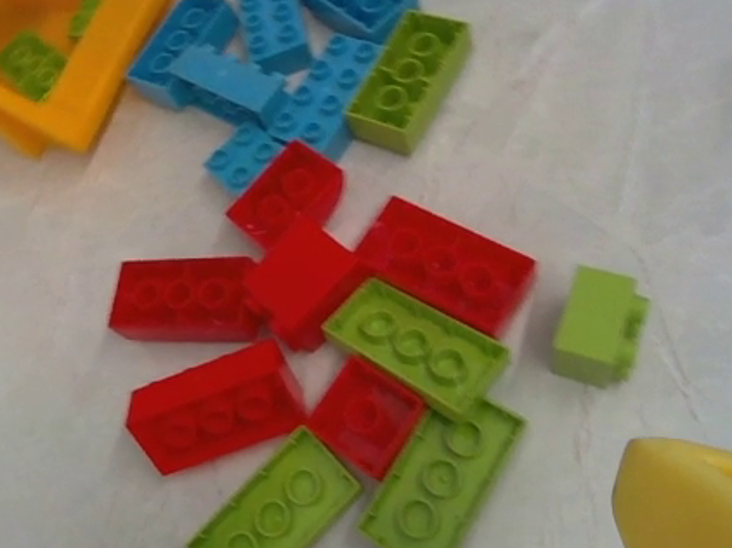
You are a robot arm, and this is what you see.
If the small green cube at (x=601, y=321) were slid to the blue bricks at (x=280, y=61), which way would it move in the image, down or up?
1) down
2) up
2

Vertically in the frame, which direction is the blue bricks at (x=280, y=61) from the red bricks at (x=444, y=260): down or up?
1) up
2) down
1

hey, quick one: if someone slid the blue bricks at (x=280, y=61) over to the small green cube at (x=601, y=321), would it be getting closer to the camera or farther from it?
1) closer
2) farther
1

